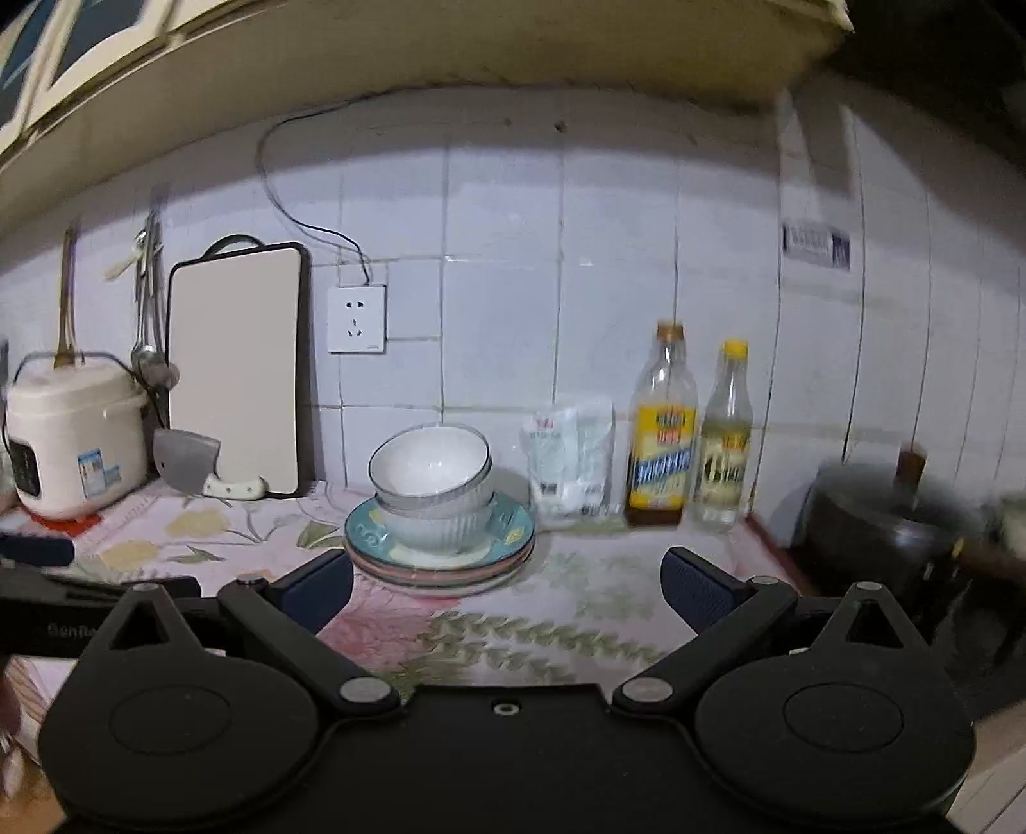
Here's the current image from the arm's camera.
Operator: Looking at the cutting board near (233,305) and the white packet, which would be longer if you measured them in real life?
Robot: The cutting board.
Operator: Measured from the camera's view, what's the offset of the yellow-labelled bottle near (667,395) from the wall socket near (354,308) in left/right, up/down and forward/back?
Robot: 15.8 inches to the right, then 5.0 inches down, then 2.2 inches back.
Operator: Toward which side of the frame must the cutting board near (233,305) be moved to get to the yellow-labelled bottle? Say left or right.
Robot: Right.
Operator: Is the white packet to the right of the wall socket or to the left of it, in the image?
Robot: Right.
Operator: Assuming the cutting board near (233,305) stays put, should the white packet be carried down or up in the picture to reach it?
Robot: Up.
